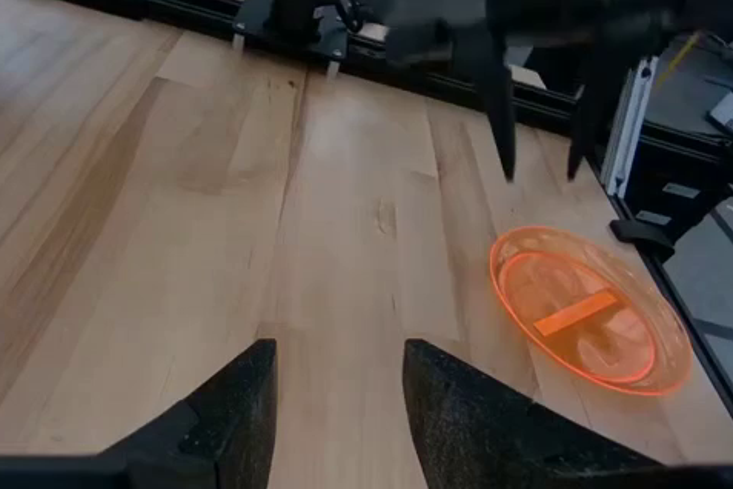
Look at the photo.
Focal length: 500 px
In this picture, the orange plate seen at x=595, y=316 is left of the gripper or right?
right
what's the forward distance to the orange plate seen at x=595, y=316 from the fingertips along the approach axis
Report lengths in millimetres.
250
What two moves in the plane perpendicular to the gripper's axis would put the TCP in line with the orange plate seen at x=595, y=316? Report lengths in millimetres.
212 to the right; 99 down
